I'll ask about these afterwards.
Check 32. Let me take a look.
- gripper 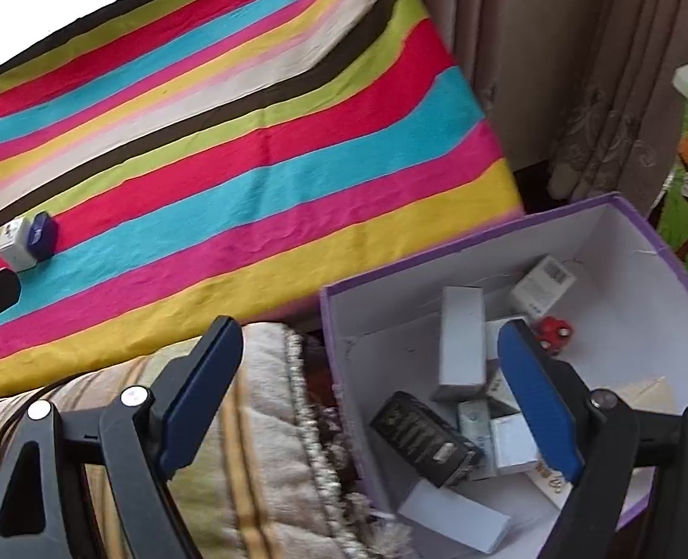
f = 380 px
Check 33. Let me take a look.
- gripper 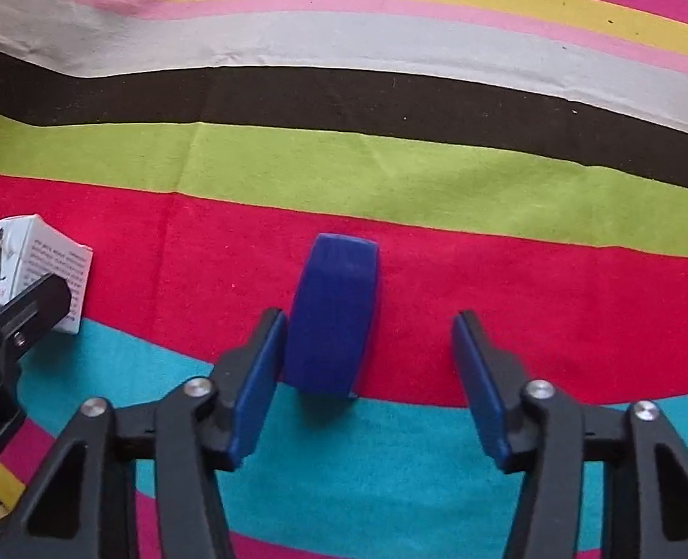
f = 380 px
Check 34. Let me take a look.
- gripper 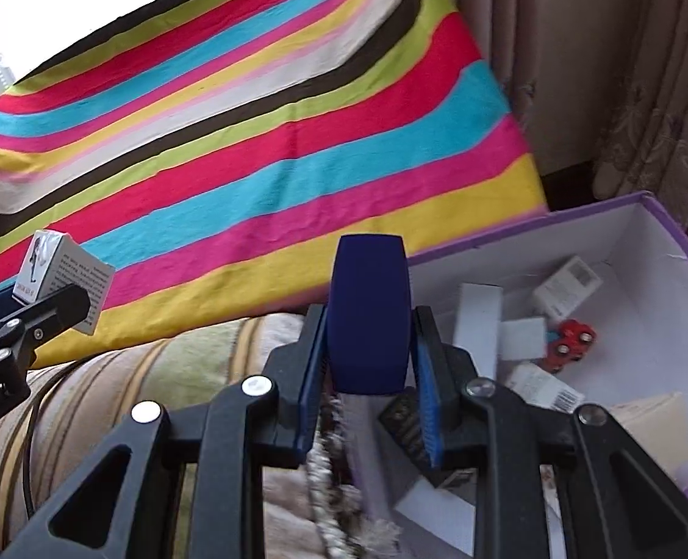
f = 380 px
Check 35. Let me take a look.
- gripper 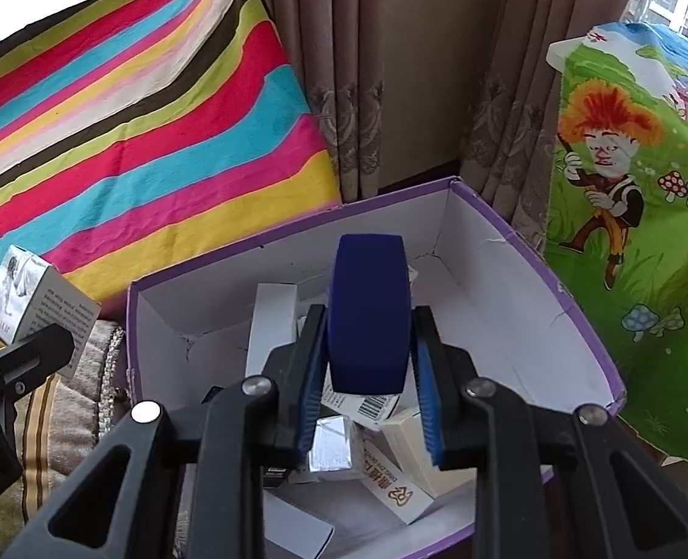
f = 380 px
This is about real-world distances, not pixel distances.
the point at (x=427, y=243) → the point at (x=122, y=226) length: 301 mm
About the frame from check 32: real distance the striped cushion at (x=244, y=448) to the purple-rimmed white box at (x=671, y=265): 358 mm
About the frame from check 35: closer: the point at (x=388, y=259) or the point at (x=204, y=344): the point at (x=388, y=259)
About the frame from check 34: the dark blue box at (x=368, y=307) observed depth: 104 mm
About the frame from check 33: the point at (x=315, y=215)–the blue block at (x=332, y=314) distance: 54 mm
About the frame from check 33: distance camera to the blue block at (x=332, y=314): 108 mm
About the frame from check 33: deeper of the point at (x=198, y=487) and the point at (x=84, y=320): the point at (x=84, y=320)
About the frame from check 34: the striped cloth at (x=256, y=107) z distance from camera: 432 mm
